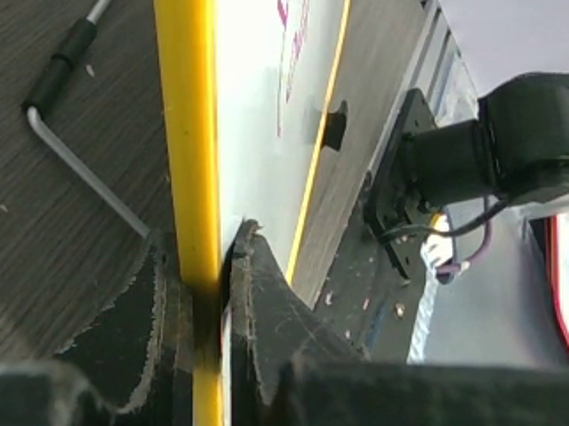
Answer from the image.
**Does point (186,290) lie beyond 0.2 metres of the camera? Format: JSON**
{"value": false}

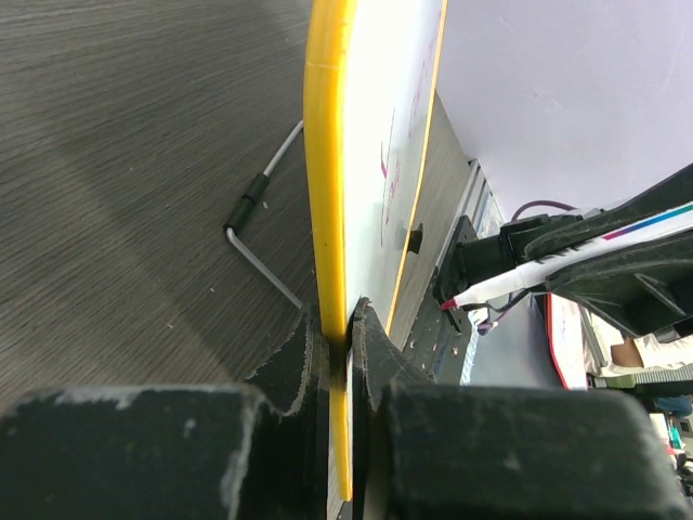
**Does point (436,269) lie beyond 0.27 metres of the camera? Format: JSON**
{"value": true}

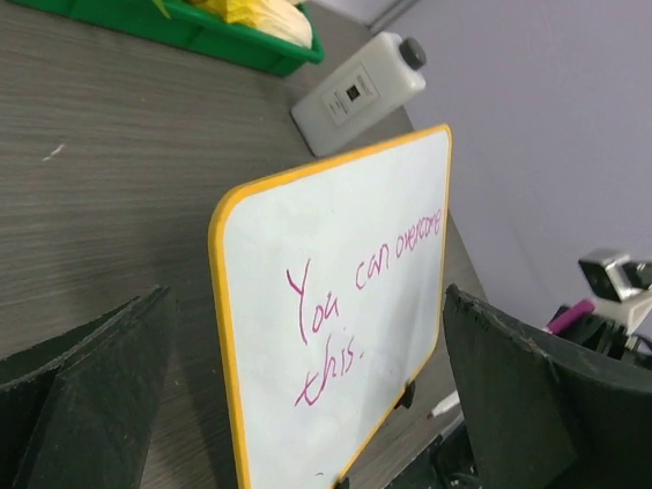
**Does point (14,280) lie beyond 0.4 metres of the camera? Format: JSON**
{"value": false}

